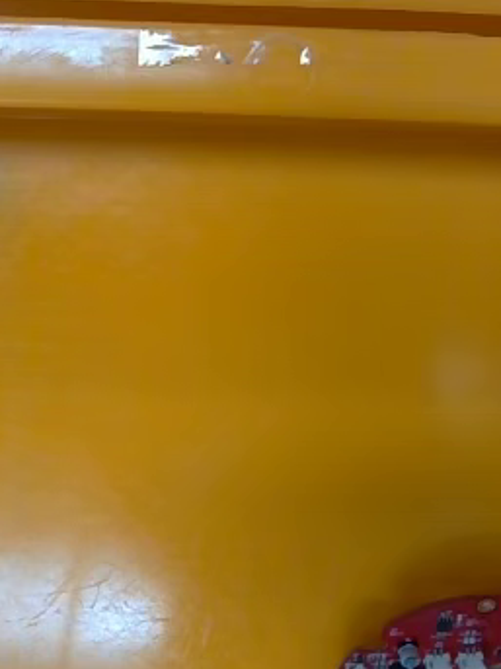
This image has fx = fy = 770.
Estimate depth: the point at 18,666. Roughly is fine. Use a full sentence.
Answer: The distance between the lens and the point at 18,666 is 257 millimeters.
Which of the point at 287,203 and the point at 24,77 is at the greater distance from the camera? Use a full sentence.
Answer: Of the point at 287,203 and the point at 24,77, the one sitting further away is the point at 287,203.
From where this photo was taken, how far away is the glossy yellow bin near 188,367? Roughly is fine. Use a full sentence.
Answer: From the lens, the glossy yellow bin near 188,367 is about 227 millimeters away.
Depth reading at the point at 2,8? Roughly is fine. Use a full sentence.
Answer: Along the camera's viewing axis, the point at 2,8 is 138 millimeters out.
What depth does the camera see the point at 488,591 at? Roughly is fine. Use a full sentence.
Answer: The depth at the point at 488,591 is 256 millimeters.
